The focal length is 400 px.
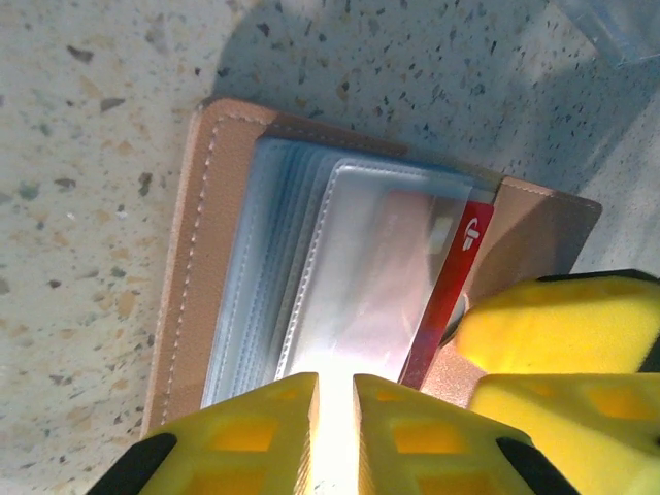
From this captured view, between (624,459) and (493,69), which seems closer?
(624,459)

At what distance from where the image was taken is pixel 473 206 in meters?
0.116

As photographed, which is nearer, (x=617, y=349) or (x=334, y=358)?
(x=334, y=358)

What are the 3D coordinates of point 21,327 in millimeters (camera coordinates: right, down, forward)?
(-53, 14, 69)

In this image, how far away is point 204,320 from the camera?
8.4 centimetres

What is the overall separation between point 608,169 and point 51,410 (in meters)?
0.269

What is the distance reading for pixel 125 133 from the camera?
0.218ft

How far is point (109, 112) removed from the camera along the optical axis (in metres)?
0.064

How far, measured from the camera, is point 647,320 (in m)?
0.121

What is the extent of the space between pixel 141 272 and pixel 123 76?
3.6 centimetres

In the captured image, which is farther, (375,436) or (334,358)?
(334,358)

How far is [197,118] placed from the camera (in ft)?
0.234

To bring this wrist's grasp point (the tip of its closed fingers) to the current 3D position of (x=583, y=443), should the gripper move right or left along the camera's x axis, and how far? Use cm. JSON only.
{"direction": "right", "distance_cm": 4.9}

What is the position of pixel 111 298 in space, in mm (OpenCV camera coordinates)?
(-42, 10, 77)

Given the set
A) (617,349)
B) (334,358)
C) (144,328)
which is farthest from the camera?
(617,349)

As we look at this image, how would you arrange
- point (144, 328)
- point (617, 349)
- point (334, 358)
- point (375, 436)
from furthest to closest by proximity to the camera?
point (617, 349) > point (334, 358) > point (144, 328) > point (375, 436)

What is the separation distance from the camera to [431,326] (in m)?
0.129

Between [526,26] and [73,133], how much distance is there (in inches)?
5.03

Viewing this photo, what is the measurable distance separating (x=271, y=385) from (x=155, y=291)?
30 mm

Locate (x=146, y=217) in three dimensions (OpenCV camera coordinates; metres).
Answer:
(-0.034, -0.006, 0.074)

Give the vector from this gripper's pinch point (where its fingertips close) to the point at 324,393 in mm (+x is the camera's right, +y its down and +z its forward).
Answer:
(-3, 6, 16)

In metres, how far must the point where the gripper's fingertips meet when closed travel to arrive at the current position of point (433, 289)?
0.046

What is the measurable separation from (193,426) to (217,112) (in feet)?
0.176

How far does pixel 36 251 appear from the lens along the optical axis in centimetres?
6.5

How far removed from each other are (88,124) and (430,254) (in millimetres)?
85

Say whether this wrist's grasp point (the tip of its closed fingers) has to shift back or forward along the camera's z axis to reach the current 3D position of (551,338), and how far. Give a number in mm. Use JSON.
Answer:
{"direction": "forward", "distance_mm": 36}

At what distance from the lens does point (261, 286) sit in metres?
0.084
